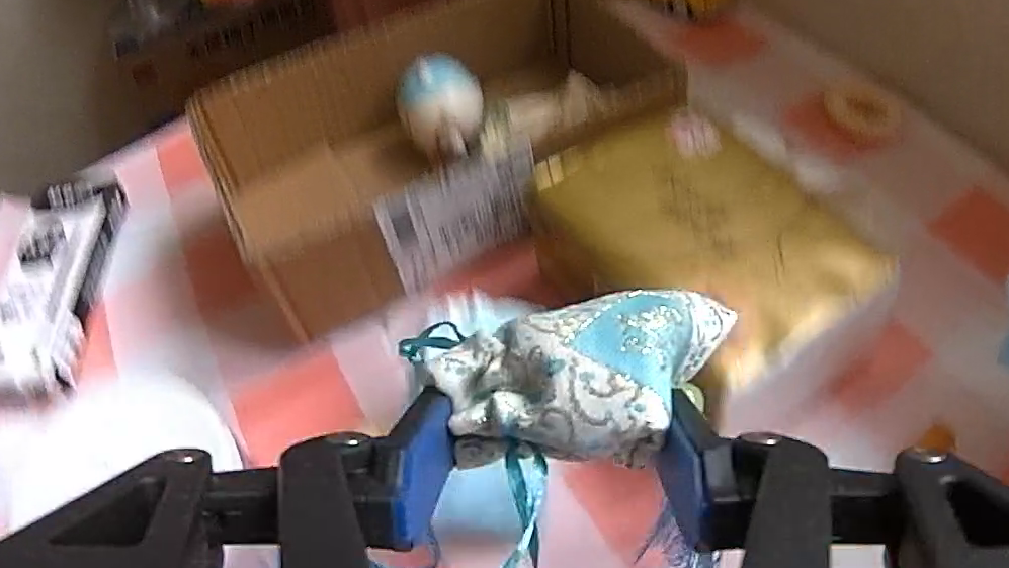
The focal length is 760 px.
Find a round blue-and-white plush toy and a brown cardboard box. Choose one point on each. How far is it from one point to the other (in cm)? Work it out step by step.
Round blue-and-white plush toy: pixel (438, 95), depth ≈ 39.1 cm
Brown cardboard box: pixel (303, 142), depth ≈ 41.6 cm
Difference in the image plane ≈ 8.6 cm
Depth difference = 41.6 - 39.1 = 2.5 cm
Straight-line distance = √(difference in the image plane² + depth difference²) = √(8.6² + 2.5²) = 9.0 cm
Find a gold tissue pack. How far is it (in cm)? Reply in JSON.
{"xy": [663, 200], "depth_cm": 30.4}
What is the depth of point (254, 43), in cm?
102.8
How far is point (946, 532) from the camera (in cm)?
7.3
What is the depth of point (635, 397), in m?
0.133
